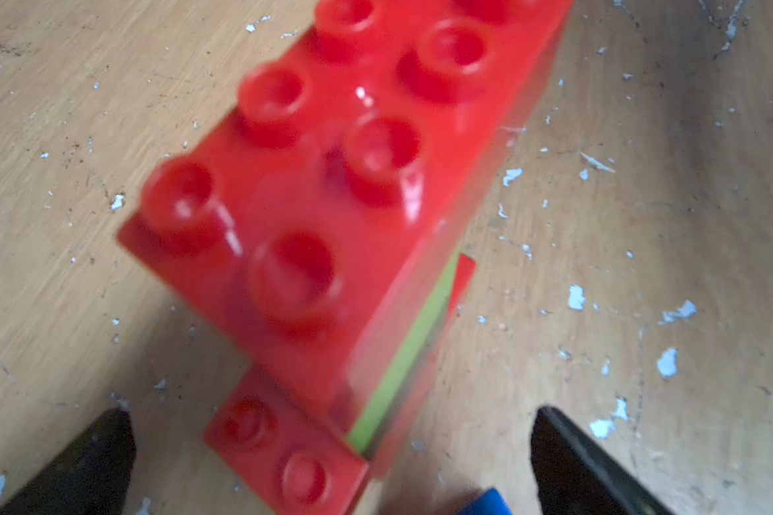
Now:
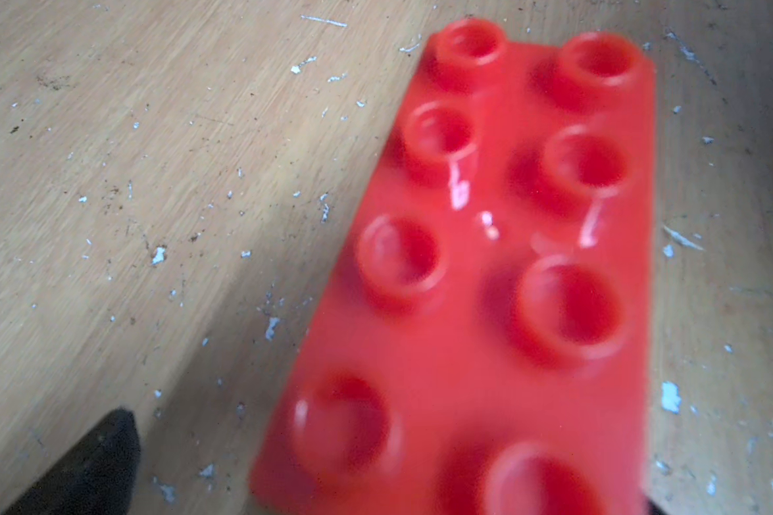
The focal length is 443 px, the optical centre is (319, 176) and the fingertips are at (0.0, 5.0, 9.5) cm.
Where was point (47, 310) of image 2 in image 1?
[11, 256]
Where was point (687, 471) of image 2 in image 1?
[585, 357]
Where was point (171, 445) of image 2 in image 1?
[128, 364]
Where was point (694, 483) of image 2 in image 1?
[591, 367]
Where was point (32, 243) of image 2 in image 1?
out of view
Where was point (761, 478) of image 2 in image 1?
[648, 359]
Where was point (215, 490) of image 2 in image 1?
[167, 400]
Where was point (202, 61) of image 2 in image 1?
[160, 23]
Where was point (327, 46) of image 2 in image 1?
[282, 5]
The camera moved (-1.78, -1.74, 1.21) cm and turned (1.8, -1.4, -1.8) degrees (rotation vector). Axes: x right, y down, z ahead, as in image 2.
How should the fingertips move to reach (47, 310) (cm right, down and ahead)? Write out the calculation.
In image 1: (11, 256)
Lens distortion: small
With the camera's turn undone = (11, 256) rotated by (-1.8, 1.4, 1.8) degrees = (23, 260)
Disparity in y = 260 - 310 = -50 px
Pixels from centre = 260 - 176 = 84 px
Depth = (focal length * move down - pixels from centre * move ahead) / disparity = (443 * (-1.74) - 84 * 1.21) / (-50) = (-770.82 - 101.64) / (-50) = -872.46 / (-50) = 17.4 cm
Right of the camera ≈ -10.7 cm
Down from the camera ≈ 5.0 cm
Offset = (right, down, depth) - fingertips = (-10.7, 5.0, 17.4) - (0.0, 5.0, 9.5) = (-10.7, 0.0, 7.9) cm
Would the fingertips close on that exact spot? no
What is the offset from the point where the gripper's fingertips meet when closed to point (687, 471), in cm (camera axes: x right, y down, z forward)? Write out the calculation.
In image 1: (585, 357)
Lens distortion: small
With the camera's turn undone = (585, 357) rotated by (-1.8, 1.4, 1.8) degrees = (598, 385)
Disparity in x = 598 - 687 = -89 px
Pixels from centre = 598 - 319 = 279 px
Depth = (focal length * move right - pixels from centre * move ahead) / disparity = (443 * (-1.78) - 279 * 1.21) / (-89) = (-788.54 - 337.59) / (-89) = -1126.13 / (-89) = 12.7 cm
Right of the camera ≈ 10.6 cm
Down from the camera ≈ 8.0 cm
Offset = (right, down, depth) - fingertips = (10.6, 8.0, 12.7) - (0.0, 5.0, 9.5) = (10.6, 3.0, 3.2) cm
Would the fingertips close on that exact spot? no
